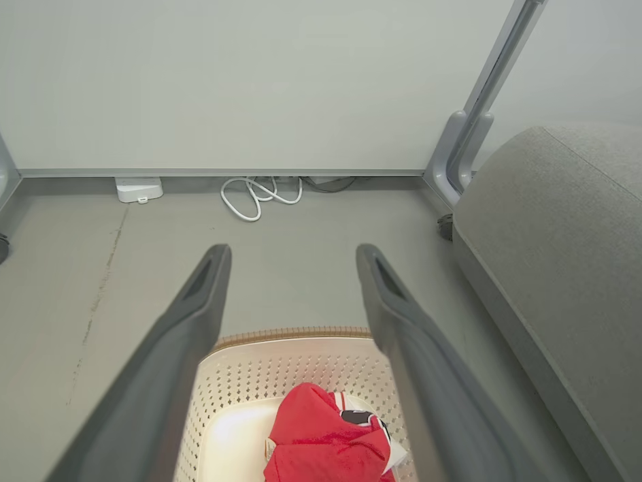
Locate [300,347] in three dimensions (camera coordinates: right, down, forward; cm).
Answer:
(-2.4, 13.0, 40.4)

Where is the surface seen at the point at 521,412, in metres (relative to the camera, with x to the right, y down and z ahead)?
(0.317, 0.272, 0.532)

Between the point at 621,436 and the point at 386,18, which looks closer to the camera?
the point at 621,436

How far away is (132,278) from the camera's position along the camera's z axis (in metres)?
0.58

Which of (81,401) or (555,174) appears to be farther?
(555,174)

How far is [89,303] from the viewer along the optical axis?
1.734 ft

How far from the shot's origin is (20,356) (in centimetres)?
45.0

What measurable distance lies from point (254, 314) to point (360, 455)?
0.997 feet

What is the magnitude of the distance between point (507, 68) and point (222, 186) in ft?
2.28

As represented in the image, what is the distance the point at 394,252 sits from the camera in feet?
2.45

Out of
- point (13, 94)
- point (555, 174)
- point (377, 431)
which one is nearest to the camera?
point (377, 431)

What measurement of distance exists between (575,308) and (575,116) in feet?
2.24

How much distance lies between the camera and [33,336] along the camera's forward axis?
0.47 metres

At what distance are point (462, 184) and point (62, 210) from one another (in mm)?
936

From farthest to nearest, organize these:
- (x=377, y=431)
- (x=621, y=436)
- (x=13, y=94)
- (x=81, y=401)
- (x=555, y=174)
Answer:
(x=13, y=94)
(x=555, y=174)
(x=81, y=401)
(x=621, y=436)
(x=377, y=431)

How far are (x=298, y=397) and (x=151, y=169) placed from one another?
554 mm

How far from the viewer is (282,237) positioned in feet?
2.35

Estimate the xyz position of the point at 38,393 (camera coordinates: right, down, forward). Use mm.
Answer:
(-385, 209, 424)

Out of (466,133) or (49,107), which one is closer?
(49,107)

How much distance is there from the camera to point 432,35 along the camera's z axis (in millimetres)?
627

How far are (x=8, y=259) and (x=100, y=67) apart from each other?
38.0cm

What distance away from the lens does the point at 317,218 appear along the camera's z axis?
781 mm

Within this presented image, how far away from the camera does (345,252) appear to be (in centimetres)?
72.2
